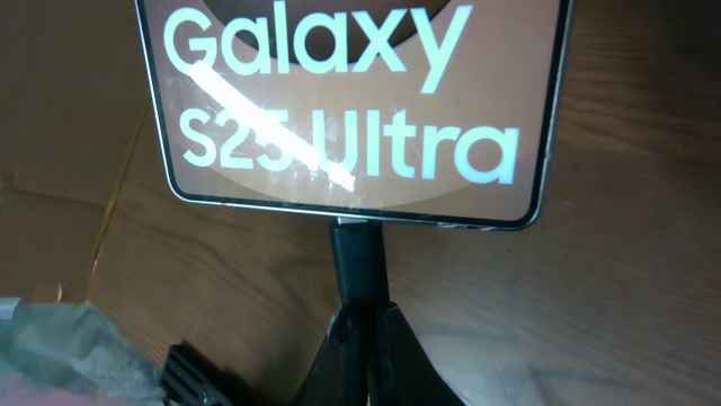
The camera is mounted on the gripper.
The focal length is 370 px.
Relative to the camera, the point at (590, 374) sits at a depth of 292 millimeters.
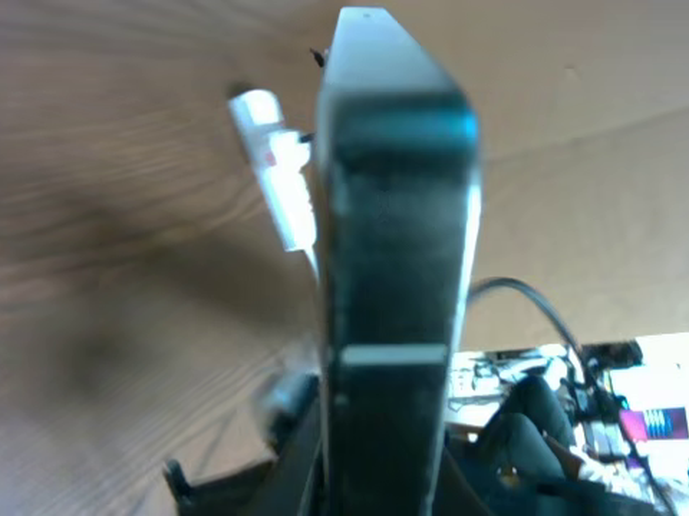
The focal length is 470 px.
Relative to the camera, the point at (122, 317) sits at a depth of 419 millimeters.
